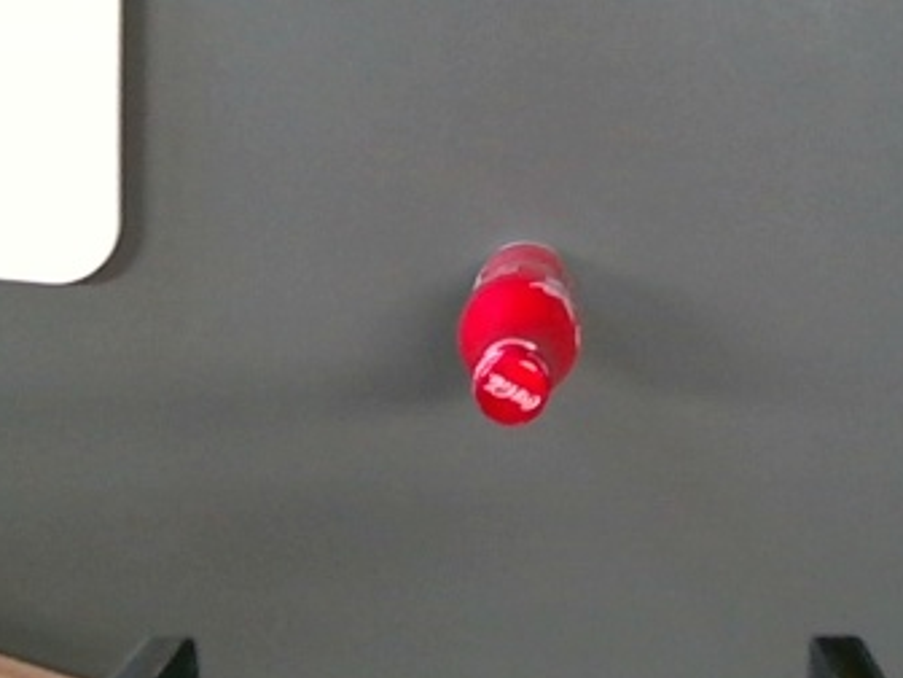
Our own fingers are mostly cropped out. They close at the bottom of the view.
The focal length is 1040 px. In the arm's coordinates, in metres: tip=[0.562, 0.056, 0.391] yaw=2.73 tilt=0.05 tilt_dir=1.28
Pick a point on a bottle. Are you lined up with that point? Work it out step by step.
Bottle: at (520, 337)
Going straight down, the gripper lands at: (529, 334)
Gap right in the picture ≈ -0.003 m
Gap up in the picture ≈ 0.000 m
Picture right, in the arm's axes = (cos(yaw), sin(yaw)) = (cos(2.73), sin(2.73)) = (-0.916, 0.400)
Picture up, in the arm's axes = (-sin(yaw), cos(yaw)) = (-0.400, -0.916)
Move = gap right × picture right + gap up × picture up = -0.003 × (-0.916, 0.400) + 0.000 × (-0.400, -0.916) = (0.003, -0.001) m
Goal = tip + move = (0.562, 0.056) + (0.003, -0.001) = (0.565, 0.055) m
Distance to move = √(0.003² + (-0.001)²) = 0.003 m
Lined up (within 0.02 m)? 0.003 < 0.02, so yes
